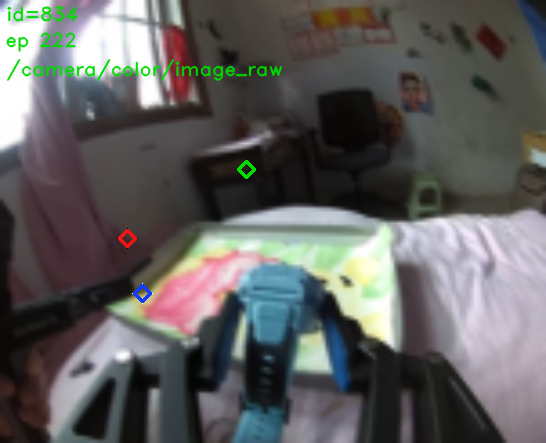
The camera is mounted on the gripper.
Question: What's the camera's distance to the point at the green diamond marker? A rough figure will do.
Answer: 102 centimetres

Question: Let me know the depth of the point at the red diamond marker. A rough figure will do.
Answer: 70 centimetres

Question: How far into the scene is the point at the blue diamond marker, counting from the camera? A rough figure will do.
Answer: 29 centimetres

